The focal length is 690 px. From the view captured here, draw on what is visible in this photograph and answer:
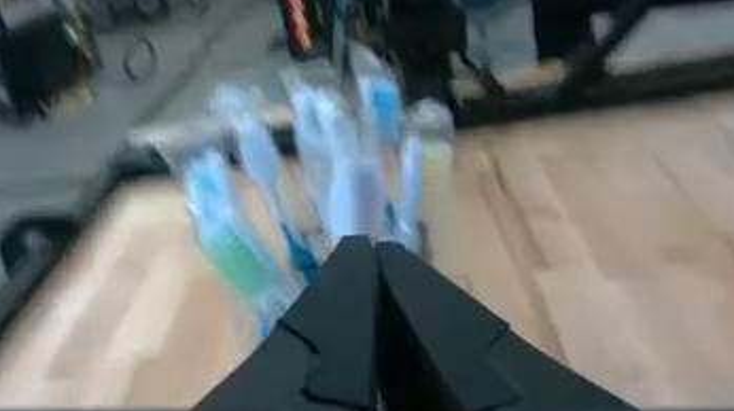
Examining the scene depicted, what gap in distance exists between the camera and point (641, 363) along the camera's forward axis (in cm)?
44.2

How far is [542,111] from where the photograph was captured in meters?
0.80

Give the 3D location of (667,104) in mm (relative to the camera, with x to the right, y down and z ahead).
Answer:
(333, -114, 787)

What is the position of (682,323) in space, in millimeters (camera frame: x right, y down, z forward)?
(201, 74, 467)

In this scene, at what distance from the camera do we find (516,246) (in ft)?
1.91

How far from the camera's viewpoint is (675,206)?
595mm

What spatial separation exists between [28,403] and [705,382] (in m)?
0.45

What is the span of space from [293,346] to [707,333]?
1.466 ft

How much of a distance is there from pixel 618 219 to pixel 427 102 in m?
0.21

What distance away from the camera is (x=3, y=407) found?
1.614 ft

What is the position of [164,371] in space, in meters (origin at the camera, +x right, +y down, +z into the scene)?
(-0.150, 0.122, 0.505)

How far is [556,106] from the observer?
0.79 meters

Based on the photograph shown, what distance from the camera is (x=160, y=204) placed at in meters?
0.78

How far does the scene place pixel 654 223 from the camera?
0.58 meters

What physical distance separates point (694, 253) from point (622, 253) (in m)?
0.05

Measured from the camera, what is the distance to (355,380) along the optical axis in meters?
0.07
